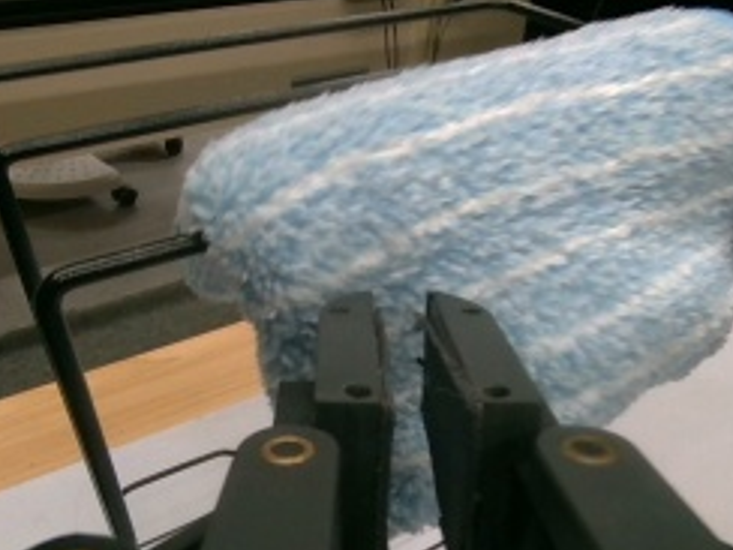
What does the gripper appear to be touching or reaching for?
It is at a fluffy, striped blue and white cloth, though it isn't clear whether it has a grip on it.
Depth of the surface at (500, 407) from the viewer?
about 0.074 meters
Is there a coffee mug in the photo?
No, there is no coffee mug in view.
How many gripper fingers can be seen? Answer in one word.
Two
When you look at this photo, can you tell me which of the two, the surface at (307, 362) or the blue towel @ (506, 202), is positioned farther away from the camera that took it?
the blue towel @ (506, 202)
